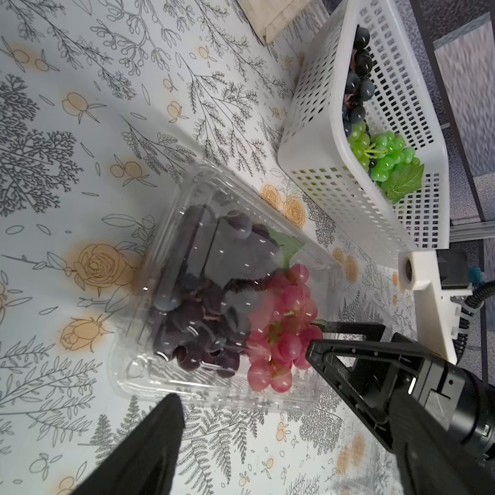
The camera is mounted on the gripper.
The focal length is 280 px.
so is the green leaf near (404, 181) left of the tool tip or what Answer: No.
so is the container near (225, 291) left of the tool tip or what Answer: Yes.
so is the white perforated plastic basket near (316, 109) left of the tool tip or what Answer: No.
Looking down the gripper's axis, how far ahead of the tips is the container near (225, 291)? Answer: 9.4 cm.
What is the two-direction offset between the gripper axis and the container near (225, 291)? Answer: 3.9 cm left / 2.4 cm down.
